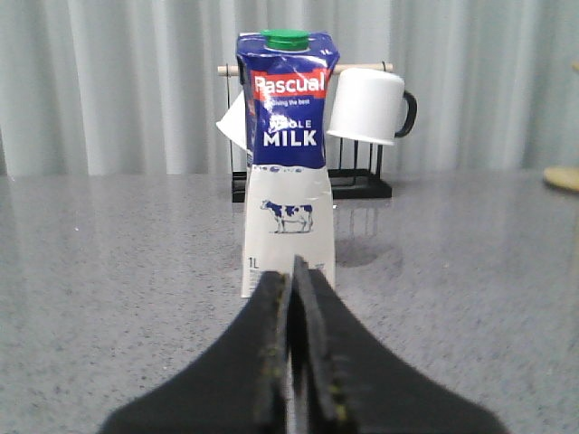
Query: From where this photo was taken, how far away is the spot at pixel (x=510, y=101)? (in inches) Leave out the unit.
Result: 30.6
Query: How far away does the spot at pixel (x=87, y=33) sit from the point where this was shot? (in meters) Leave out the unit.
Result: 0.686
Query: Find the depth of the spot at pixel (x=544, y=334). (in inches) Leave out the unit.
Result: 12.4
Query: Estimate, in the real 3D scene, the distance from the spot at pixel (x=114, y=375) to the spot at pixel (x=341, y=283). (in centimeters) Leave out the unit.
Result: 19.1
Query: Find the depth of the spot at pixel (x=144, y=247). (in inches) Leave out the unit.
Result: 17.8
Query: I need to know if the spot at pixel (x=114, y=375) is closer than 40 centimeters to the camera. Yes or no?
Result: yes
